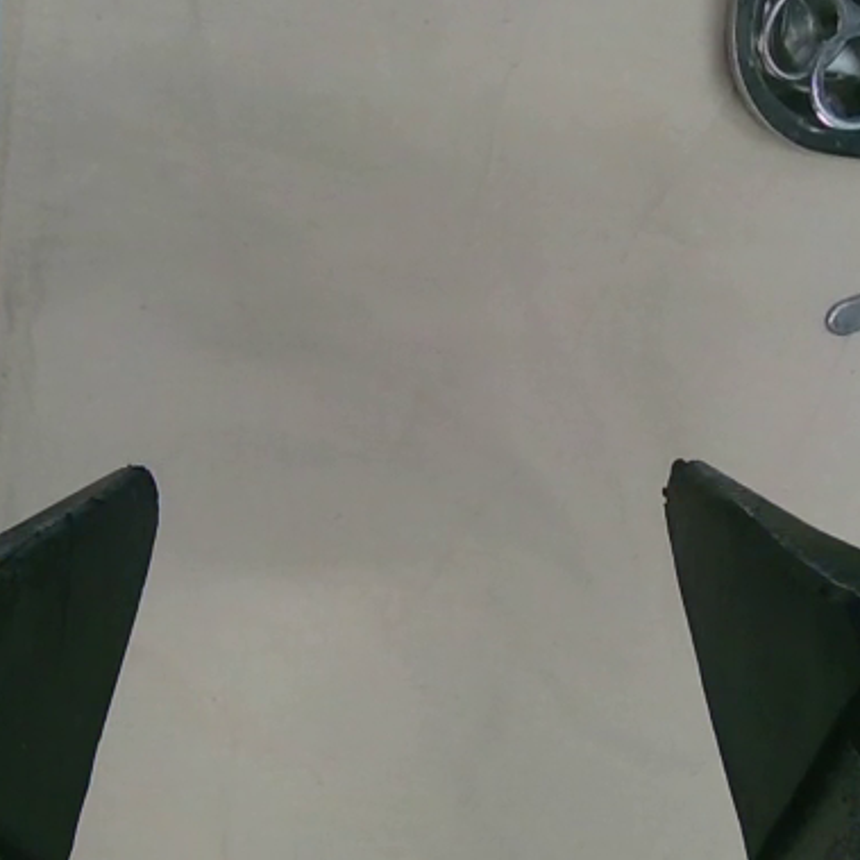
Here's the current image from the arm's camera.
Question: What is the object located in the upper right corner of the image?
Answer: A dark, rounded item with shiny rings

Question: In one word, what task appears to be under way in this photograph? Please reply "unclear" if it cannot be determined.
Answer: Unclear

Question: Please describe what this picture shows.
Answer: Two dark gripper fingers are spread apart over a mostly bare, pale surface, with a dark, rounded object containing shiny rings and the tip of a grey object partly visible along the right side.

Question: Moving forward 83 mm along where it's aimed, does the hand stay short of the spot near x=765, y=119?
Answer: Yes

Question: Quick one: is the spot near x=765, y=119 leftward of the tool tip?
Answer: No

